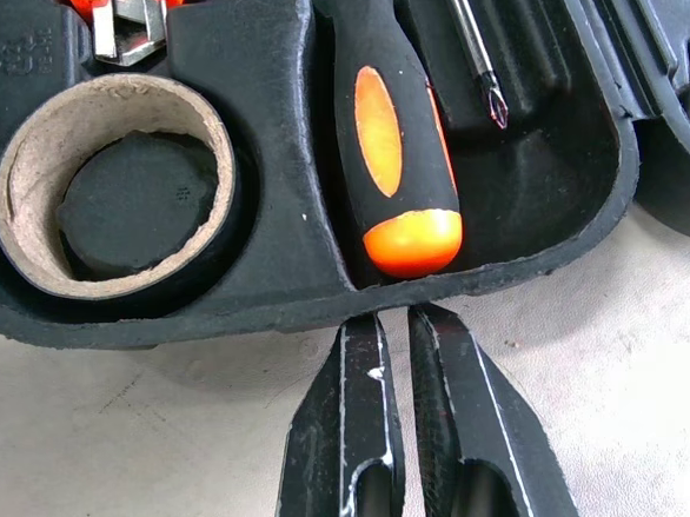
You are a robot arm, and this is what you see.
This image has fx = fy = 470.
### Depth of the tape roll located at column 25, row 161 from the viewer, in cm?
10.0

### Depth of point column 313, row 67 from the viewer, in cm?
11.2

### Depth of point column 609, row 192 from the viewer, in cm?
9.3

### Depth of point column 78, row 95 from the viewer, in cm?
10.2

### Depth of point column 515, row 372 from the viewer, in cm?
11.0

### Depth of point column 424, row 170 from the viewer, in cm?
9.8

